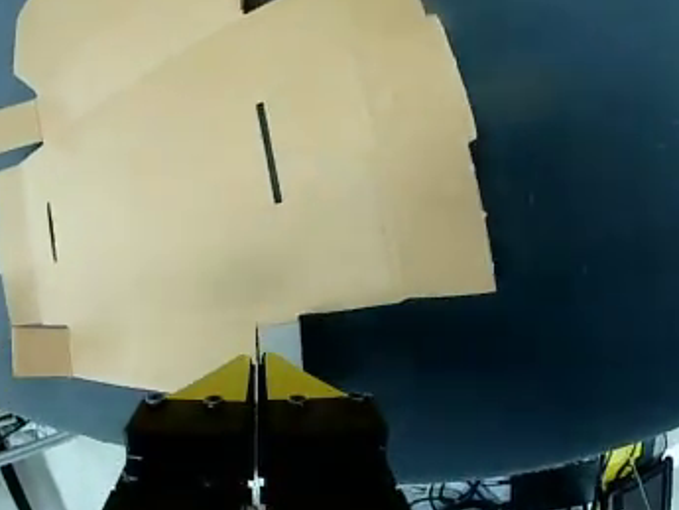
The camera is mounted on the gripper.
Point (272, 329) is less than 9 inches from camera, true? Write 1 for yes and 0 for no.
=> 1
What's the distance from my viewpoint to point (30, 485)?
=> Approx. 82.7 inches
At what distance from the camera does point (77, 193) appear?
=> Approx. 8.9 inches
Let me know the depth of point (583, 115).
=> Approx. 4.8 inches
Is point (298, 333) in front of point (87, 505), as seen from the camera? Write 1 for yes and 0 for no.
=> 1
